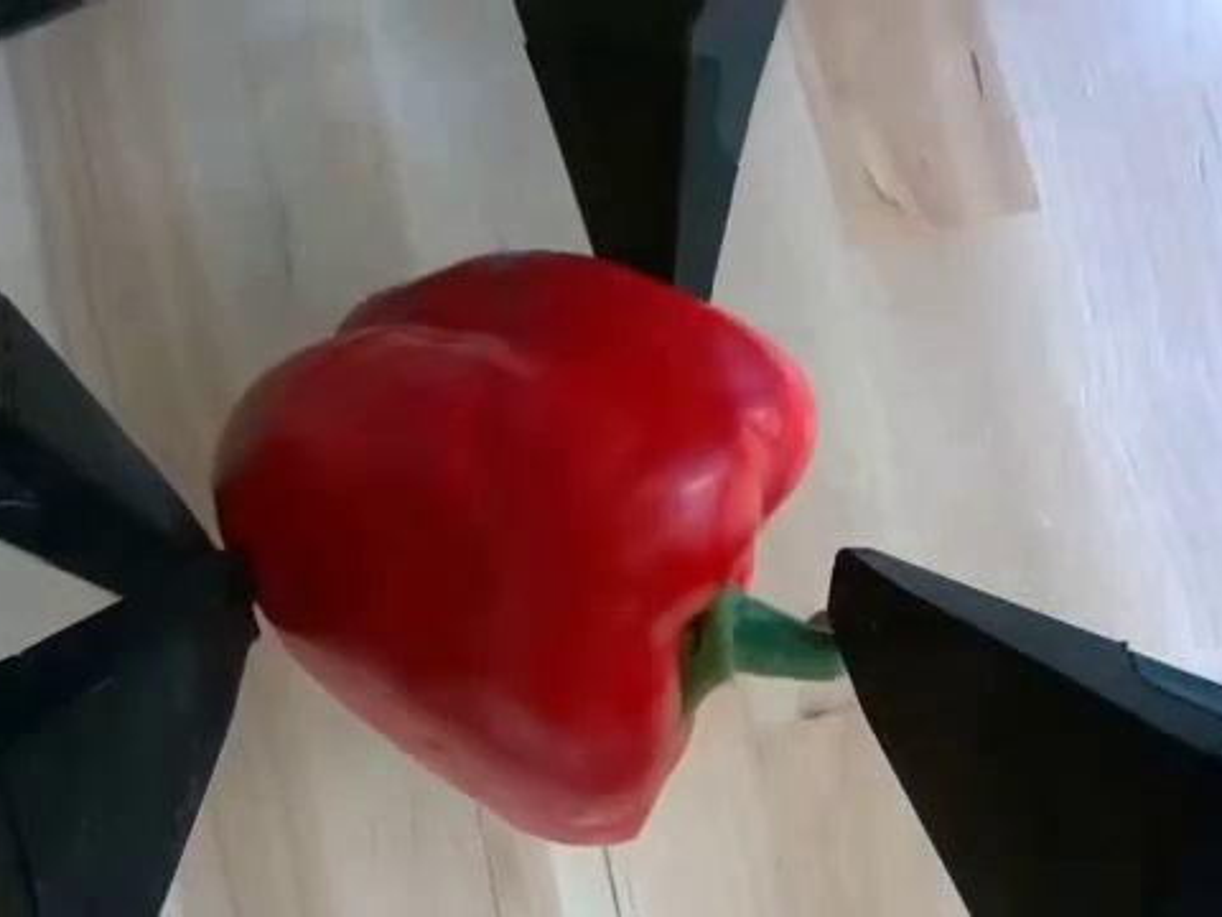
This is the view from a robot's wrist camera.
Prompt: With the gripper opened to 5.2 cm, will the red pepper fit between the fingers?
Response: No.

Prompt: What's the camera depth reading for the green stem? Tell me briefly.
Response: Roughly 10 cm.

